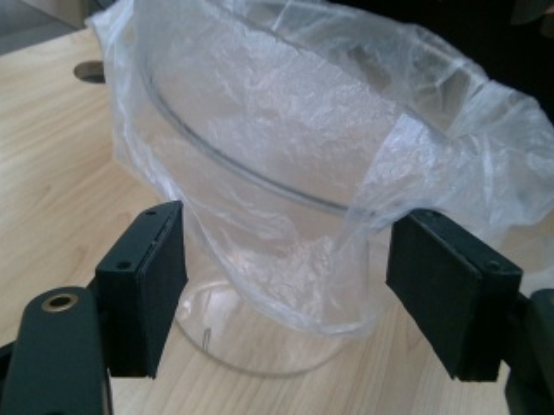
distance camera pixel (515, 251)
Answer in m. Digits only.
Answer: 0.355
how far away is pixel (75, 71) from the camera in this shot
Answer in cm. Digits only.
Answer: 38.9
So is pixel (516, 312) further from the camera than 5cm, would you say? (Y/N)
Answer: Y
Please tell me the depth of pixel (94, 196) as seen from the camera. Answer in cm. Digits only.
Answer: 28.2
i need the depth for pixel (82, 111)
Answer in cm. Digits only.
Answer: 34.7
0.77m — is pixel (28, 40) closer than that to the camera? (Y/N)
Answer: N
